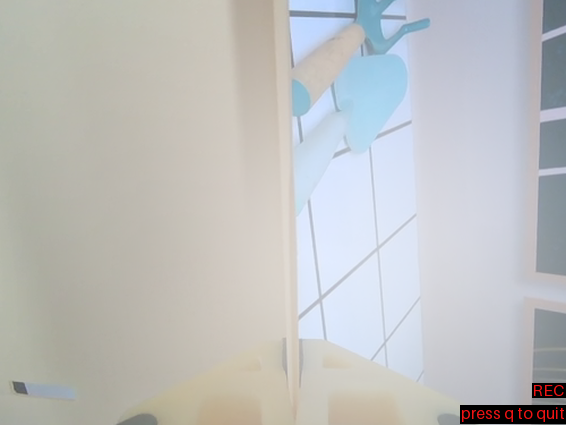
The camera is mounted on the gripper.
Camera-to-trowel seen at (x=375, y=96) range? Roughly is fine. 350 millimetres.
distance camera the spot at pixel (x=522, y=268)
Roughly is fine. 475 millimetres.
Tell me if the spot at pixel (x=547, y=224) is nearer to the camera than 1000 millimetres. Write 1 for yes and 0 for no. 1
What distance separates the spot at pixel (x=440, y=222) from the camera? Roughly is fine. 505 millimetres.
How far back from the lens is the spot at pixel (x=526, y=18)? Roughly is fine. 400 millimetres.
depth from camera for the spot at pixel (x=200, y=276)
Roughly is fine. 155 millimetres.
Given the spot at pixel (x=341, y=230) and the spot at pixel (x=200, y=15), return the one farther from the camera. The spot at pixel (x=341, y=230).
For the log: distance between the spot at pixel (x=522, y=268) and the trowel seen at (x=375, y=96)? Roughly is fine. 269 millimetres.
